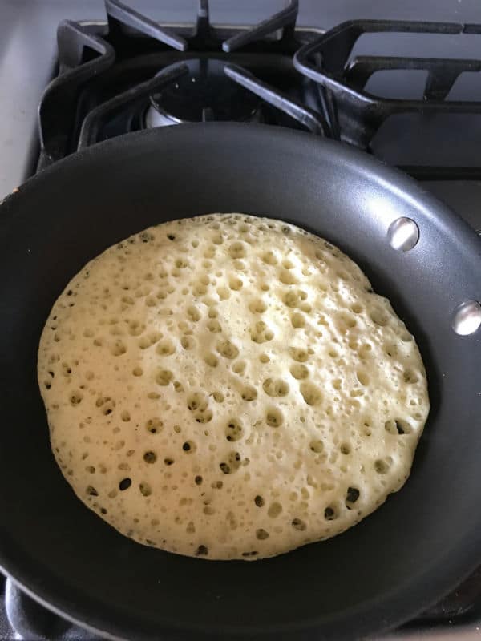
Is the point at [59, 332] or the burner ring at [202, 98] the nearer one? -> the point at [59, 332]
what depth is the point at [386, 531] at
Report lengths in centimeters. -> 59 cm
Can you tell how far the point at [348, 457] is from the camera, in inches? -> 24 in
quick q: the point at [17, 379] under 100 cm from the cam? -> yes
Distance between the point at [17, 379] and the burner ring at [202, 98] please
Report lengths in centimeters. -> 28 cm
